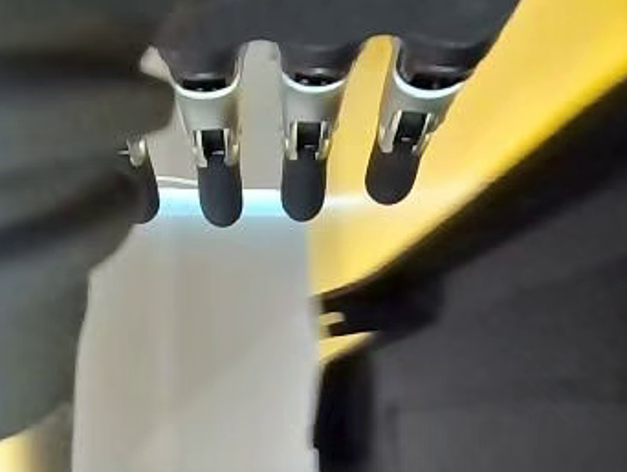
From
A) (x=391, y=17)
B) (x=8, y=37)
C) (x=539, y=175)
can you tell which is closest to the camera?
(x=8, y=37)

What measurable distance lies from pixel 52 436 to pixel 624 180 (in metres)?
0.188

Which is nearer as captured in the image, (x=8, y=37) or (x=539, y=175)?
(x=8, y=37)

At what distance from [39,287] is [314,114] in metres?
0.113

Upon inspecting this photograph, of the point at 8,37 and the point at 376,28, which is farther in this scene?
the point at 376,28

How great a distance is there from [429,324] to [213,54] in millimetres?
130

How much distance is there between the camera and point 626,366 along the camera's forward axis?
18.6 centimetres

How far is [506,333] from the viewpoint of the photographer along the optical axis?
0.687 feet

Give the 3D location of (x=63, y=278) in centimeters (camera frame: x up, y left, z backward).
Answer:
(-0.5, 2.8, -6.2)

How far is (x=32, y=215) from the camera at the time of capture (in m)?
0.058

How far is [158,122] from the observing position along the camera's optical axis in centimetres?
6.7

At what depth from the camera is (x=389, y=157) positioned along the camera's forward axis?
0.169 meters

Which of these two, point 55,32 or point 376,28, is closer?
point 55,32

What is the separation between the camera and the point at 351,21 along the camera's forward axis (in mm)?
85

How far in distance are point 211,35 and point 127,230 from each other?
30 mm

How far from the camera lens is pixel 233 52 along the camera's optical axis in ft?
0.430

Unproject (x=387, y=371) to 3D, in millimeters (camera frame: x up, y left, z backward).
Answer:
(-53, -29, -222)

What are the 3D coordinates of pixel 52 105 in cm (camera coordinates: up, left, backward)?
(1.2, 2.4, -5.4)

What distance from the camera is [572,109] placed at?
0.199 meters

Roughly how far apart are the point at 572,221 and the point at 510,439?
77 mm

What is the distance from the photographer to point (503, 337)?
0.209 meters

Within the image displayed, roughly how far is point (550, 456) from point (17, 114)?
0.194 m

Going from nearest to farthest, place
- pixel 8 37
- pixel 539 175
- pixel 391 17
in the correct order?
pixel 8 37, pixel 391 17, pixel 539 175
